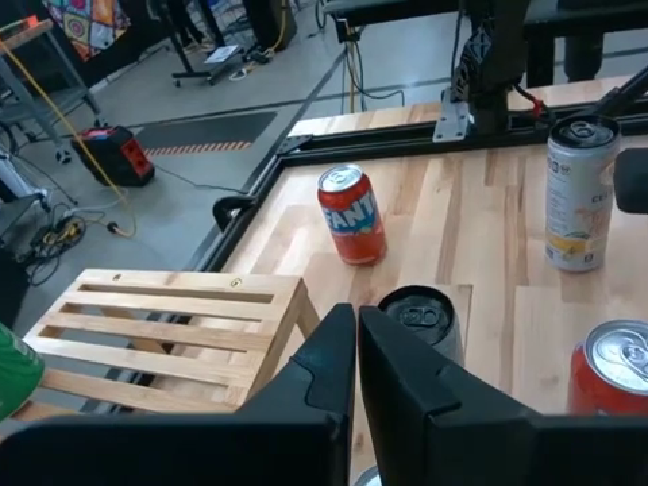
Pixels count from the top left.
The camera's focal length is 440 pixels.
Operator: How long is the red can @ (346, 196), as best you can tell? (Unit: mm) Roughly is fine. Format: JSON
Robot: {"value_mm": 130}
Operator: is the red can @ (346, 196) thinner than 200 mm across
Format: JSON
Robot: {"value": true}
